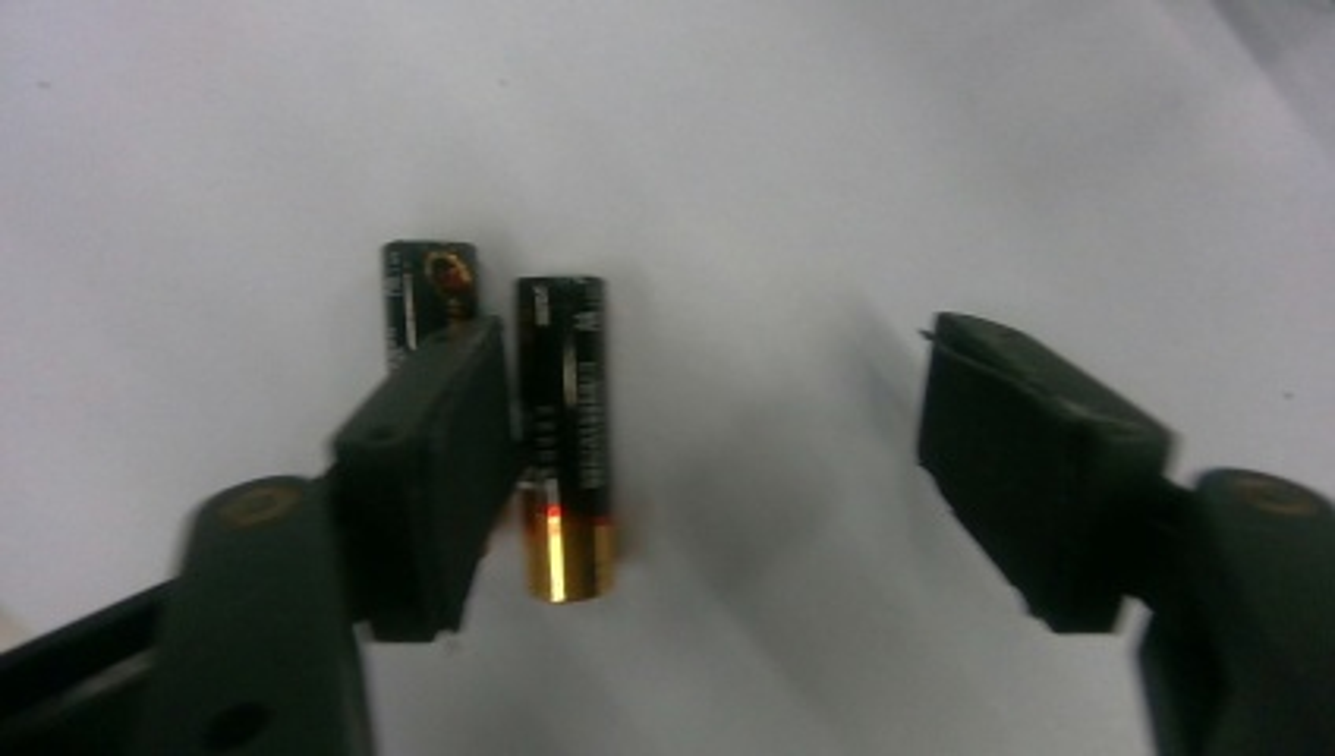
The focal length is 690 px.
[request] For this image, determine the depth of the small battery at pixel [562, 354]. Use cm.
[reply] 9.8 centimetres
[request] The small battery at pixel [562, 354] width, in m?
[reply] 0.012 metres
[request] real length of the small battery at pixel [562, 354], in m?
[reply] 0.049 metres
